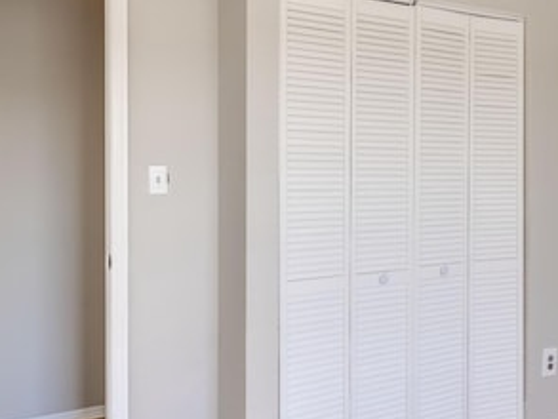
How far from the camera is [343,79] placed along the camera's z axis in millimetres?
2284

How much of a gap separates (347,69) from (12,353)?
2276 mm

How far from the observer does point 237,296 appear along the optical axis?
229 centimetres

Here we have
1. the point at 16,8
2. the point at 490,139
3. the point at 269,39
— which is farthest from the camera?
the point at 16,8

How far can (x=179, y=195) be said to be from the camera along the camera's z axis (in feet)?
7.99

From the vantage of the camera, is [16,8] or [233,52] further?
[16,8]

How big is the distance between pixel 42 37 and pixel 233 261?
1.73 meters

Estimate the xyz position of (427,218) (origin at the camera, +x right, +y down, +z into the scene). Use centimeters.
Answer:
(64, 4, 247)

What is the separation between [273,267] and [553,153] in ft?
4.94

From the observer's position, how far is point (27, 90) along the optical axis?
322 cm

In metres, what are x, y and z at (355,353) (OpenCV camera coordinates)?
(0.31, 0.57, 2.37)

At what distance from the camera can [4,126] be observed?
3199mm

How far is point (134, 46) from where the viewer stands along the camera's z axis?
7.65 feet

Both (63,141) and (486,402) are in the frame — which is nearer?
(486,402)

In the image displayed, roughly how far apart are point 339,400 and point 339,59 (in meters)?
1.33

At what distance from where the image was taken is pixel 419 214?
8.06ft

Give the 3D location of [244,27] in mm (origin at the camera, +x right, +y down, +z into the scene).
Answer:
(-113, -656, 2155)

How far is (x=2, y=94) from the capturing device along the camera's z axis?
318 cm

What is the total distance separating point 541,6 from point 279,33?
1.35m

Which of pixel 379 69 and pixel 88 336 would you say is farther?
pixel 88 336

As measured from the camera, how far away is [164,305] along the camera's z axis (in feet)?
8.02

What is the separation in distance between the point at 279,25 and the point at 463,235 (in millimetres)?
1194

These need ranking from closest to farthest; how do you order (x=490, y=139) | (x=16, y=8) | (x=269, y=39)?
(x=269, y=39)
(x=490, y=139)
(x=16, y=8)
